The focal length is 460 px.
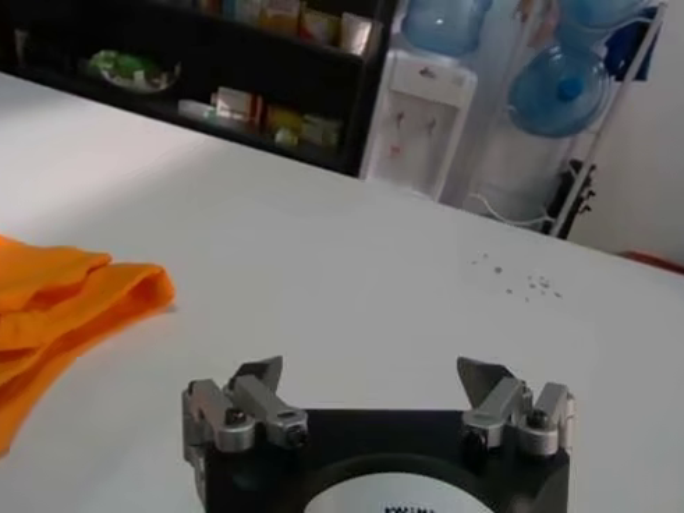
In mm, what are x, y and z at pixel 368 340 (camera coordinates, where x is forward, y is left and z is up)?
(380, -22, -70)

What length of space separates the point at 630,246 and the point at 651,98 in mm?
616

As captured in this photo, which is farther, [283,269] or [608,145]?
[608,145]

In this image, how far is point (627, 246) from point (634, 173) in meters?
0.327

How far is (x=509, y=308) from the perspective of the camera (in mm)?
465

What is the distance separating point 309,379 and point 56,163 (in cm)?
41.4

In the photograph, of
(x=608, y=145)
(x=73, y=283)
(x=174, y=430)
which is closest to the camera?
(x=174, y=430)

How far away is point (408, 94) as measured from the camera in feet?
4.833

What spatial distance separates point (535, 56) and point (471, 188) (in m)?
0.617

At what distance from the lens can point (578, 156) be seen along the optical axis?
178.2 cm

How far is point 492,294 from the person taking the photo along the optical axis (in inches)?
19.01

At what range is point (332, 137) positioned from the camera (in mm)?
1873

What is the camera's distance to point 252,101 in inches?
74.84

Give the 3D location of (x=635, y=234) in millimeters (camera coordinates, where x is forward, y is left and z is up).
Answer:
(1912, -1255, 92)

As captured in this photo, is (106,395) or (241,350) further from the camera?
(241,350)

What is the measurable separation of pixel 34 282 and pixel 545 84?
4.758 feet

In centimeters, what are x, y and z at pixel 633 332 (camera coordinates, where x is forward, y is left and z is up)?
(47.6, -30.9, -8.1)

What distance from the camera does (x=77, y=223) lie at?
0.436 m

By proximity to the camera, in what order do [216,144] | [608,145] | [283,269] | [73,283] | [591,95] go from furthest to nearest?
[608,145] > [591,95] > [216,144] > [283,269] > [73,283]

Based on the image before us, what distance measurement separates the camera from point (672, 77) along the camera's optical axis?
1619 mm

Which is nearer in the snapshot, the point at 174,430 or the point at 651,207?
the point at 174,430

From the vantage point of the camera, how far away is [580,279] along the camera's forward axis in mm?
555

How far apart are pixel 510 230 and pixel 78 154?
1.885 feet
